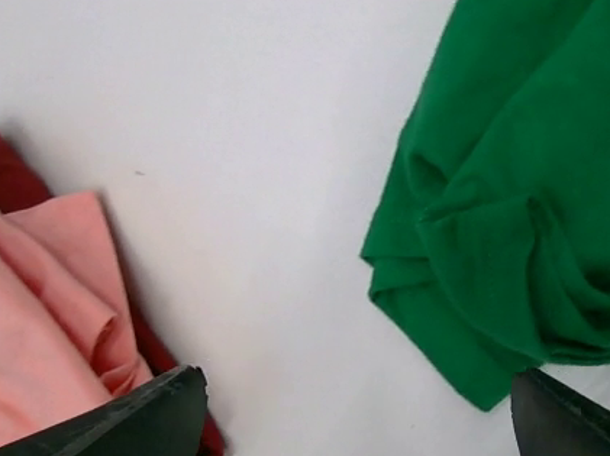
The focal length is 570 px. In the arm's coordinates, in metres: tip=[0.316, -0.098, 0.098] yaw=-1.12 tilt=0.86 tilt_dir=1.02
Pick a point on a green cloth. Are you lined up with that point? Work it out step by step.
Green cloth: pixel (609, 100)
Going straight down, the gripper lands at: (461, 322)
Gap right in the image: about 0.047 m
Gap up in the image: about 0.073 m
Image right, in the arm's axes = (cos(yaw), sin(yaw)) = (cos(-1.12), sin(-1.12)) = (0.436, -0.900)
Image up, in the arm's axes = (-sin(yaw), cos(yaw)) = (0.900, 0.436)
Move = gap right * image right + gap up * image up = 0.047 * (0.436, -0.900) + 0.073 * (0.900, 0.436) = (0.086, -0.010) m
New position = tip + move = (0.316, -0.098) + (0.086, -0.010) = (0.402, -0.108) m
Length of the move = sqrt(0.086^2 + (-0.010)^2) = 0.087 m
Lined up (within 0.02 m)? 0.087 >= 0.02, so no
